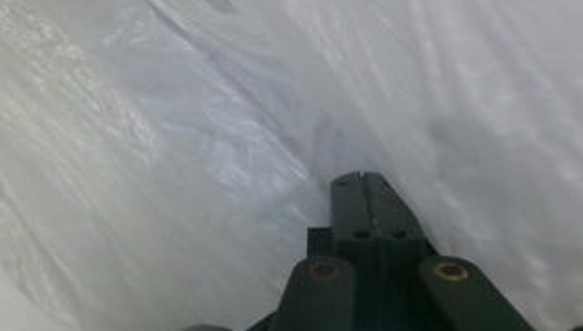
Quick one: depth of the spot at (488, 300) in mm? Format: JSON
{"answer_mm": 59}

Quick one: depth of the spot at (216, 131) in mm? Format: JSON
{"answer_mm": 107}

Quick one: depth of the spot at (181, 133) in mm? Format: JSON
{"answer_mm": 106}

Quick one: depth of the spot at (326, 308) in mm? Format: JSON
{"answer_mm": 60}

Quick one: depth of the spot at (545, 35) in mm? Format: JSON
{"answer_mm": 119}

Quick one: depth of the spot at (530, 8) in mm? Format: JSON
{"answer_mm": 120}

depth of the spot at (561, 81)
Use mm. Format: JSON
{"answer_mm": 106}

